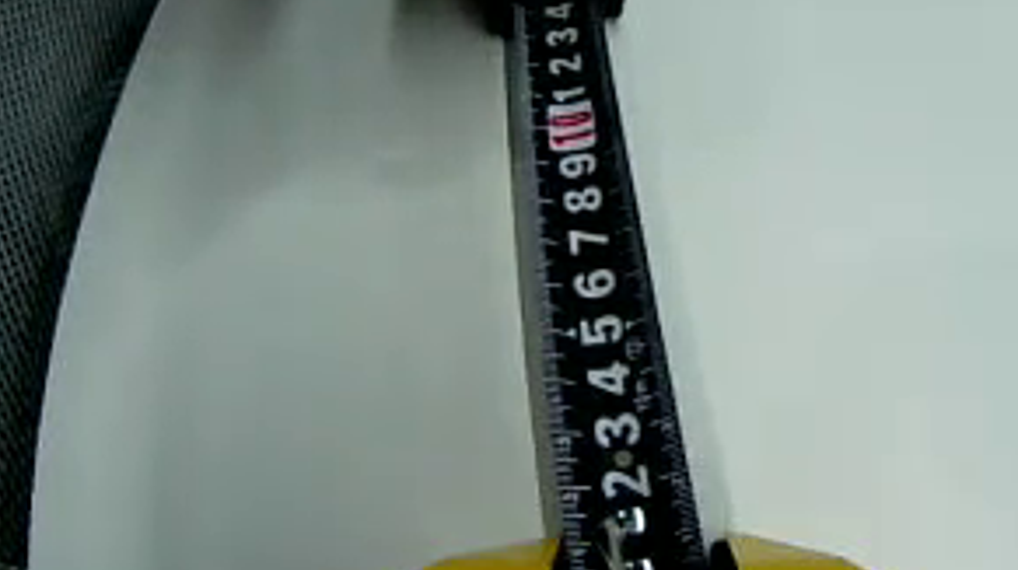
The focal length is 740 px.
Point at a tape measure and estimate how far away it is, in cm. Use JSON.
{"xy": [617, 480], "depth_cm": 11.8}
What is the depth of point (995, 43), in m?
0.189
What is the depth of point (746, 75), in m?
0.186
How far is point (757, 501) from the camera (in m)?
0.128
